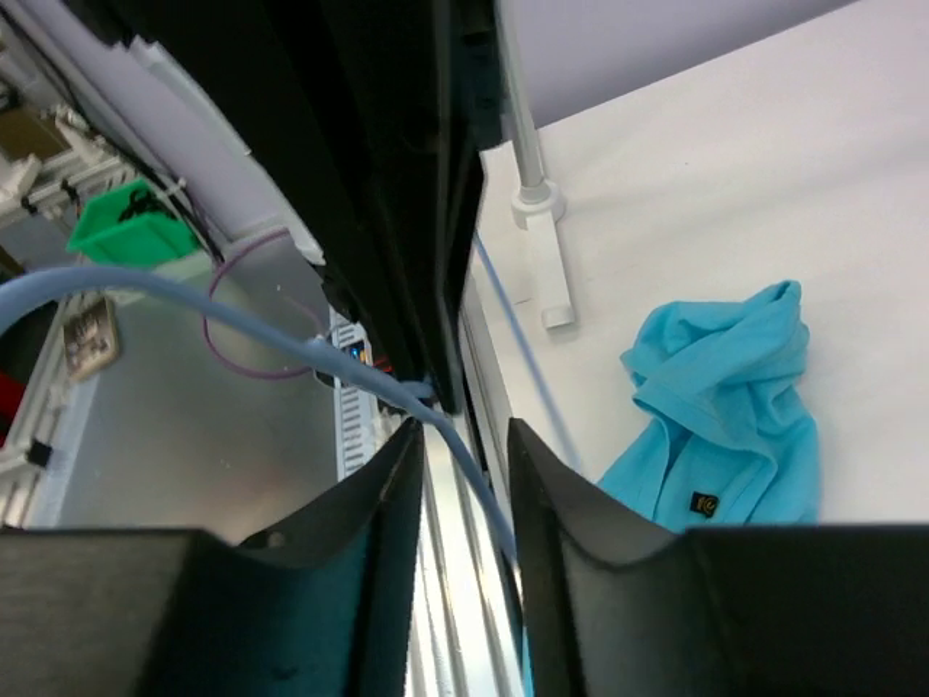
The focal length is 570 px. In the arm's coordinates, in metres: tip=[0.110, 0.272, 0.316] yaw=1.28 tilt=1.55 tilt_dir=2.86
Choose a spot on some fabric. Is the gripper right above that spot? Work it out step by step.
Fabric: pixel (727, 450)
Going straight down, the gripper lands at: (610, 655)
Error right in the image ~ 0.105 m
Error up in the image ~ 0.120 m
Image right, in the arm's axes = (cos(yaw), sin(yaw)) = (cos(1.28), sin(1.28)) = (0.287, 0.958)
Image up, in the arm's axes = (-sin(yaw), cos(yaw)) = (-0.958, 0.287)
Move = error right * image right + error up * image up = 0.105 * (0.287, 0.958) + 0.120 * (-0.958, 0.287) = (-0.085, 0.135) m
Goal = tip + move = (0.110, 0.272) + (-0.085, 0.135) = (0.025, 0.407) m
Length of the move = sqrt((-0.085)**2 + 0.135**2) = 0.160 m
Lined up (within 0.02 m)? 0.160 >= 0.02, so no
